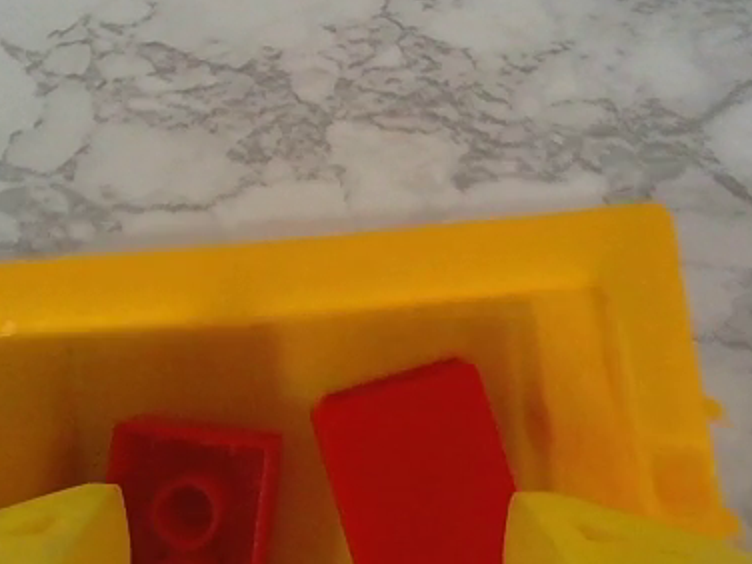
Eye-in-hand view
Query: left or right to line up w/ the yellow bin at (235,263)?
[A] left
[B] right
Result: [A] left
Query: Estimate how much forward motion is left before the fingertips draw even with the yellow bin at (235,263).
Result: 22 mm
